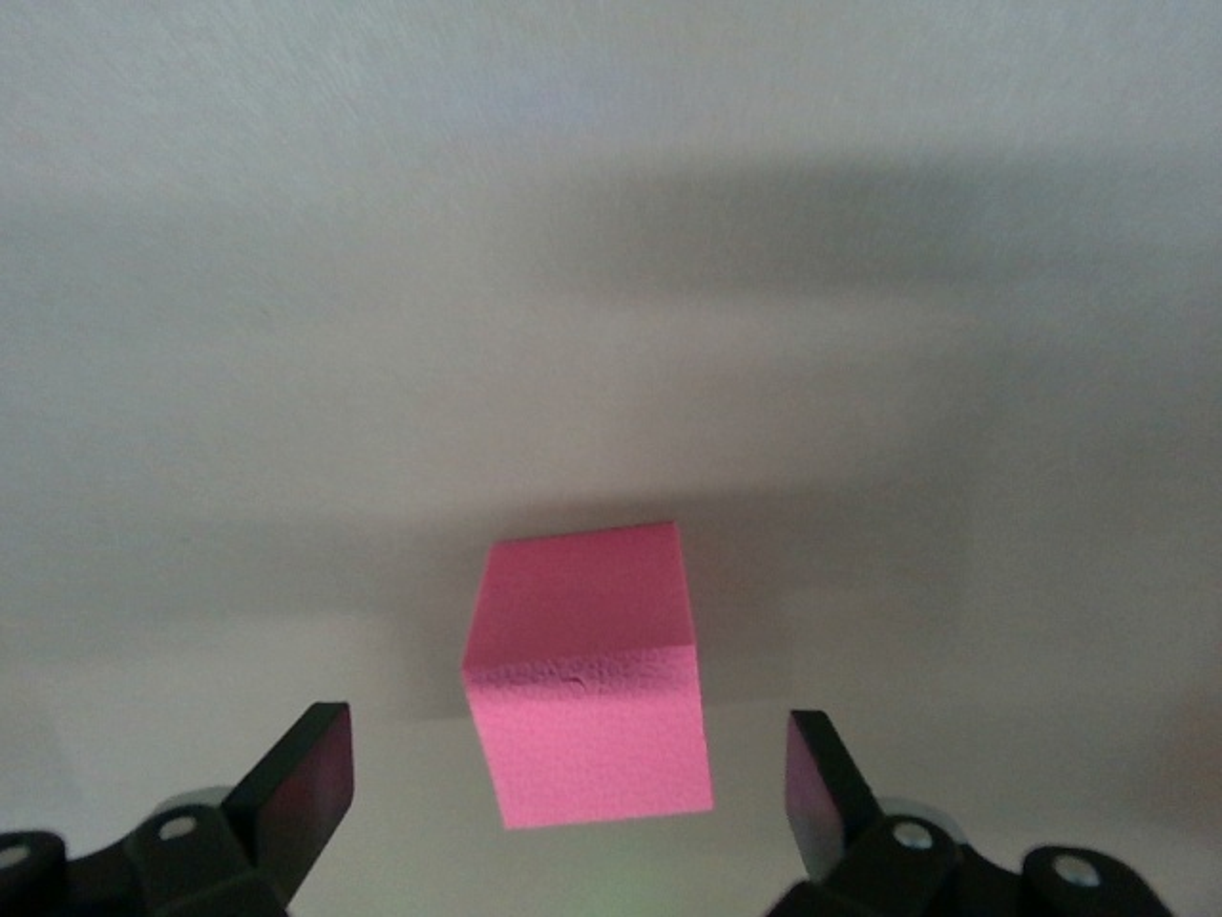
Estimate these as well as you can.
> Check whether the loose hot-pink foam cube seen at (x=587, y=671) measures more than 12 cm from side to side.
no
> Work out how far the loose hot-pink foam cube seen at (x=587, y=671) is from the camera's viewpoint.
It's roughly 18.3 cm from the lens.
